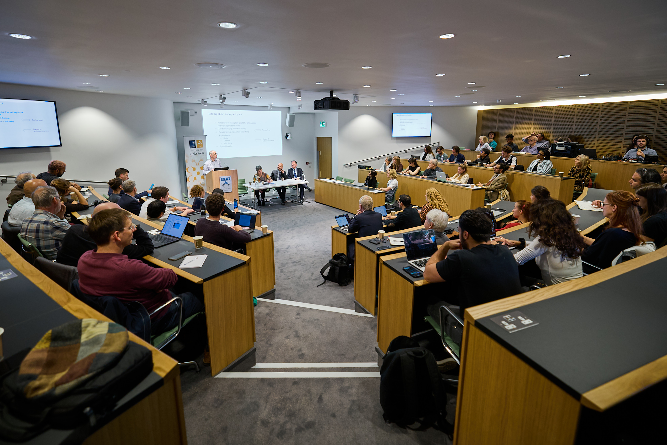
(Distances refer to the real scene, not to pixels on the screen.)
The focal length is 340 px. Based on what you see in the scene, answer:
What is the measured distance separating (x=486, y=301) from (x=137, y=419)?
1977 mm

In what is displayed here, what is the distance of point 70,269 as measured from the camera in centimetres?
248

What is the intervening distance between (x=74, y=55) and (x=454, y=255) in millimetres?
4448

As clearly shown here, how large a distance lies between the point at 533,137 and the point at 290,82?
7.22m

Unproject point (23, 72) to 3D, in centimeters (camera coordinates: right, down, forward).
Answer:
(-452, -218, 503)

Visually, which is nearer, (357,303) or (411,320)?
(411,320)

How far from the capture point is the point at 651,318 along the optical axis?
62.7 inches

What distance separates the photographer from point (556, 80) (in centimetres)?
596

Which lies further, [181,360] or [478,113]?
[478,113]

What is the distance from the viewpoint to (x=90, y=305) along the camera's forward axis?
227cm

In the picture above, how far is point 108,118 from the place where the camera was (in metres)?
8.03

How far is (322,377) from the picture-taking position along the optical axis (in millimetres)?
2928

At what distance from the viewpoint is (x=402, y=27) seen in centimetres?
274

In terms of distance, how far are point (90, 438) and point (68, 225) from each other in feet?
10.5

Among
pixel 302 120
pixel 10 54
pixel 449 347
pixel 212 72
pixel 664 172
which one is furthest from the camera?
pixel 302 120

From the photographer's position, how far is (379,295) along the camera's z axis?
315 centimetres

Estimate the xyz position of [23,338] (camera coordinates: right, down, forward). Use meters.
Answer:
(-1.43, 0.53, 1.59)

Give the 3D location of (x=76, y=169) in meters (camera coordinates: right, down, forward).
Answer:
(-5.69, -1.17, 7.63)

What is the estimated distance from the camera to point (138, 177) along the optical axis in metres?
8.87

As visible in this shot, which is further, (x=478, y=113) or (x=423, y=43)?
(x=478, y=113)

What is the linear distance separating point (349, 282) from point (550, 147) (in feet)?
29.8

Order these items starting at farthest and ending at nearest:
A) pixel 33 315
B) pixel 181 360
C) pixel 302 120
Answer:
pixel 302 120 > pixel 181 360 > pixel 33 315

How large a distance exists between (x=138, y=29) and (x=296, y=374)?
10.3 feet
